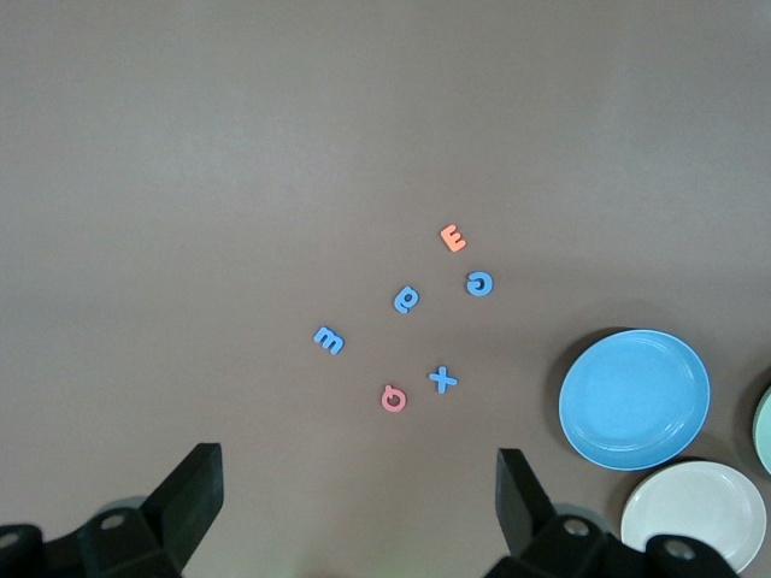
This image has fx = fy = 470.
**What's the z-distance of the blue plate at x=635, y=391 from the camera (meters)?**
about 0.630 meters

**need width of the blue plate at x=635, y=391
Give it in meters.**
about 0.195 meters

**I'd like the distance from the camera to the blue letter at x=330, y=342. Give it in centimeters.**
about 62.9 centimeters

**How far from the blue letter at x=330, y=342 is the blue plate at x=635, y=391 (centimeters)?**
about 41.8 centimeters

